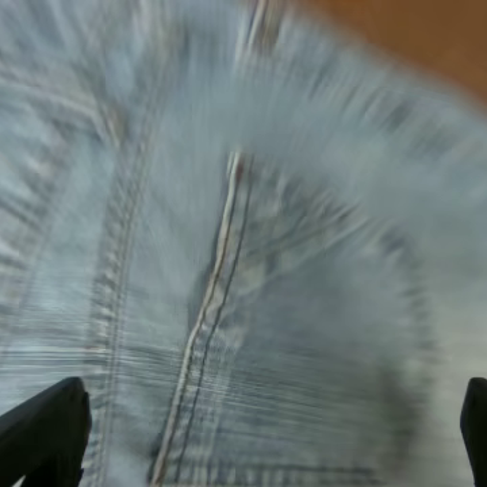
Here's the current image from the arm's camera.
Input: How far does the hand have to reach forward to get level with the denim at pixel (217, 221)? Tell me briefly.
Output: Roughly 116 mm.
Input: lateral delta fingertips to the denim at pixel (217, 221)
Tell me briefly.
Output: 28 mm to the left or so.
